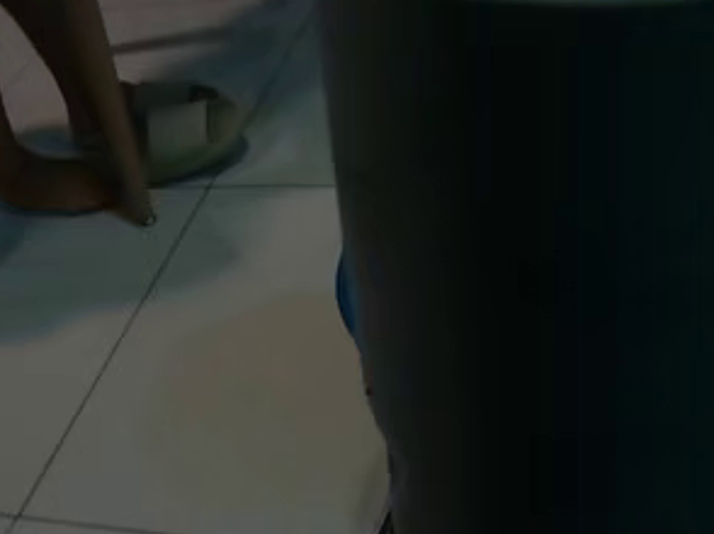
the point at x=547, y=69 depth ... 2 inches
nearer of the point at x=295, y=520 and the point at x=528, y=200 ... the point at x=528, y=200
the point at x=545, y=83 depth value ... 2 inches
